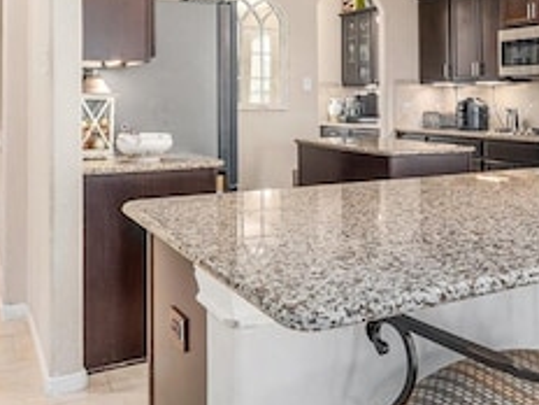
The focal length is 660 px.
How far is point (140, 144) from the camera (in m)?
3.37
